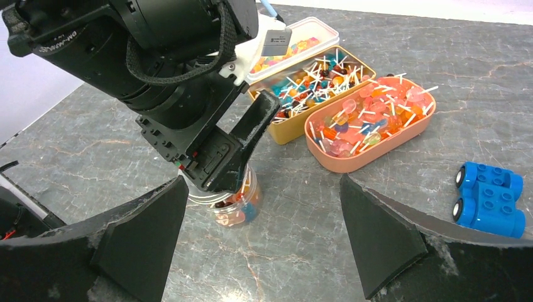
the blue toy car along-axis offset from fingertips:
8.3 cm
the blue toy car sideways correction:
25.8 cm to the right
